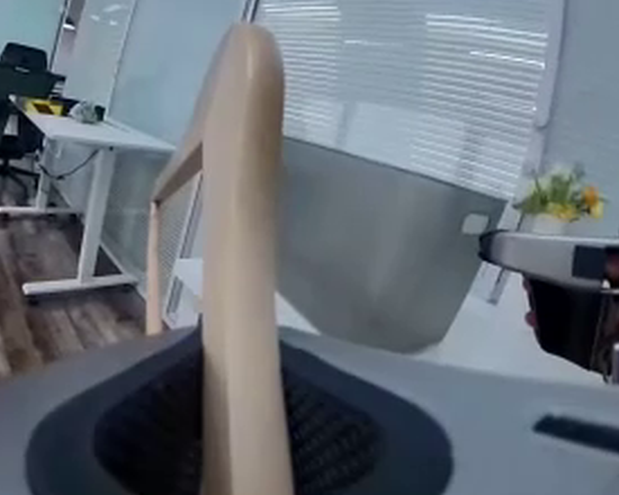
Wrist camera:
Which has the larger depth value, the surface at (361, 147) or the surface at (12, 77)?
the surface at (12, 77)
please estimate depth for the surface at (235, 403)
7.9 cm
distance camera the surface at (21, 37)
227.5 cm
From where the camera stands, is the surface at (241, 140) or the surface at (516, 138) closer?
the surface at (241, 140)
Checking: how far is the surface at (352, 113) from my camera right now?
100.6 cm
If you measured straight from the surface at (516, 138) to the surface at (21, 37) with a ruler, what would you get?
423.9 cm
Measure how far the surface at (235, 403) and the surface at (241, 140) are from each other.
6.7 cm
